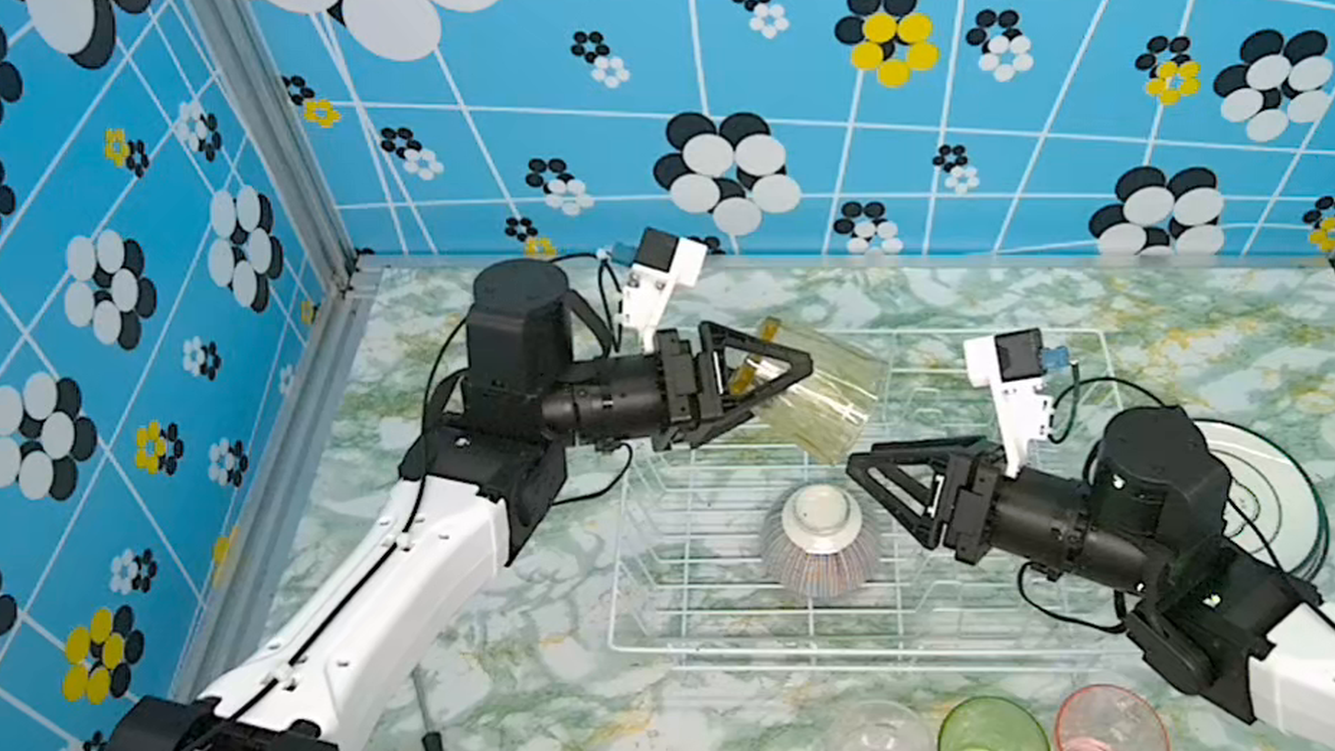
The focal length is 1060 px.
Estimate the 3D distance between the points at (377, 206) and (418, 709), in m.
0.587
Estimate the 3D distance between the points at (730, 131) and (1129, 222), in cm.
47.4
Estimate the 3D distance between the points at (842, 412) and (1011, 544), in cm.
13.7
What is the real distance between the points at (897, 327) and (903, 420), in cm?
12.3
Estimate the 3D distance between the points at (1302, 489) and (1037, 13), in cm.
51.7
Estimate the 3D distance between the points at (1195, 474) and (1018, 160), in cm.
66.5
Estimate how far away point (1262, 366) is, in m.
1.130
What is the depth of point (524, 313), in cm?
61.5
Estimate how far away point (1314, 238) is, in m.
1.235
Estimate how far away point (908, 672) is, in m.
0.918
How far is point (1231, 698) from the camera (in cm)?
58.6
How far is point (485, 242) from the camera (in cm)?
125.3
